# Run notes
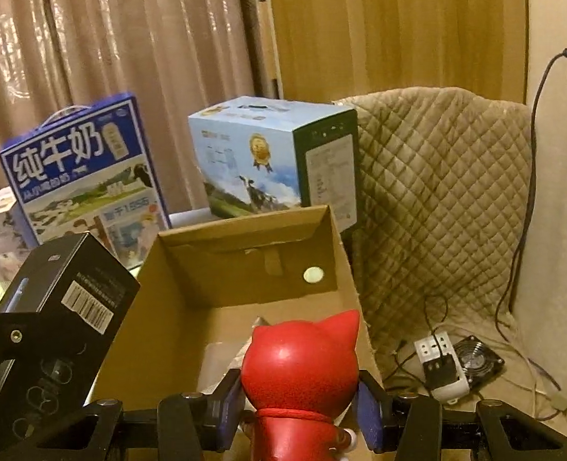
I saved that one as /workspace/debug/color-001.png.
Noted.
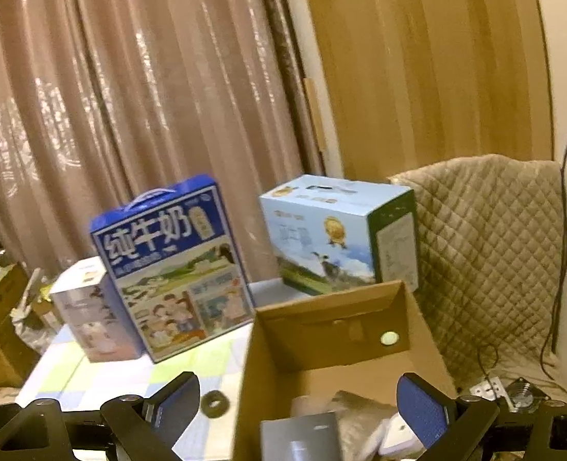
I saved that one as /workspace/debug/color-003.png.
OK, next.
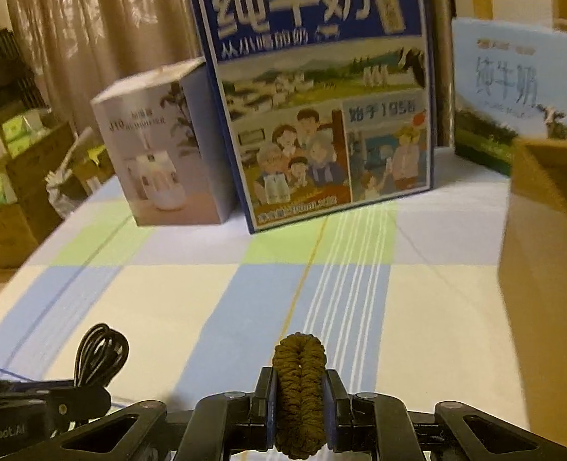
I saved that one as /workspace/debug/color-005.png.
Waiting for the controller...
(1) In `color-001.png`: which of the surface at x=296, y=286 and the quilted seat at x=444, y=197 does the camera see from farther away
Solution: Probably the quilted seat at x=444, y=197.
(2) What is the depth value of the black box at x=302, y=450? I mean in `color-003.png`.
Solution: It's about 323mm away.
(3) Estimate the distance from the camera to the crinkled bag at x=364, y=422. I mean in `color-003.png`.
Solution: 399mm or so.
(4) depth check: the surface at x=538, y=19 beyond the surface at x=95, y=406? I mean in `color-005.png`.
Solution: Yes.
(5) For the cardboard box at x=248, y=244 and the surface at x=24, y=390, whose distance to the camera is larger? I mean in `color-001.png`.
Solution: The cardboard box at x=248, y=244, by depth.
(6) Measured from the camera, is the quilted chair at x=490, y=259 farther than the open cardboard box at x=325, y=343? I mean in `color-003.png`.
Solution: Yes.
